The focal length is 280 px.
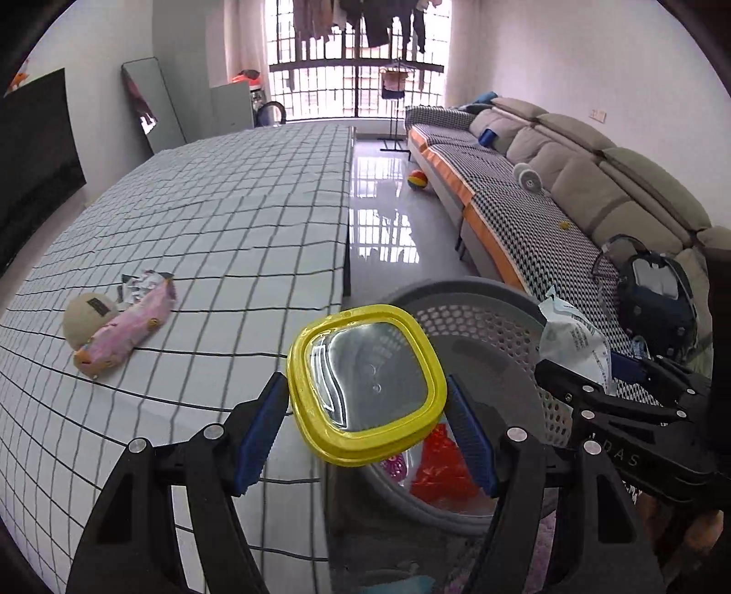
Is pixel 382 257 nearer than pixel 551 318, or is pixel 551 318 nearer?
pixel 551 318

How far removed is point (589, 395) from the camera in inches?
3.98

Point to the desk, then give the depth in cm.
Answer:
(219, 237), 31.7 cm

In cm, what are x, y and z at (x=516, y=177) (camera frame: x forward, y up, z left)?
(126.4, 70.7, -83.3)

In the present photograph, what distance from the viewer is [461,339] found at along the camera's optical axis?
1.193ft

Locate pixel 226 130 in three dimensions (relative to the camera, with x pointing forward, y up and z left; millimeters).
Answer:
(1762, 1442, 1145)

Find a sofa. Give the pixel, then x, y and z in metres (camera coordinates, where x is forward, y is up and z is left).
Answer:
(570, 183), at (1.051, 0.629, -1.055)

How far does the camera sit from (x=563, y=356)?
150 millimetres

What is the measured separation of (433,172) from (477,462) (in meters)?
1.93

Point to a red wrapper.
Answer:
[438,465]

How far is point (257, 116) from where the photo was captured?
250.4cm

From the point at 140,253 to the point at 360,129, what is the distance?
3.68 m

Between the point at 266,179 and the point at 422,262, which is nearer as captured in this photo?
the point at 266,179

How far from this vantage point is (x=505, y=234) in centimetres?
90.7

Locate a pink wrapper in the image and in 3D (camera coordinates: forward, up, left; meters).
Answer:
(127,328), at (0.185, -0.021, 0.216)

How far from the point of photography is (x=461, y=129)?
2.22 m

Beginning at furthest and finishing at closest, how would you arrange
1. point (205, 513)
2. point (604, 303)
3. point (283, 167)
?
point (604, 303) → point (283, 167) → point (205, 513)

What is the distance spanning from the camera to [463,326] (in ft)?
1.14

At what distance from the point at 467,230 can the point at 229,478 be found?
141.4cm

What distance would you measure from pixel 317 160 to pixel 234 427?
21.82 inches

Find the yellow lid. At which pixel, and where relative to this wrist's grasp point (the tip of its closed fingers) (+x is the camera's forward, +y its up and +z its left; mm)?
[368,383], offset (-22, 4, -1)

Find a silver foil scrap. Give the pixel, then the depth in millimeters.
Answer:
(141, 281), 227 millimeters

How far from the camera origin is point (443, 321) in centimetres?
34.4
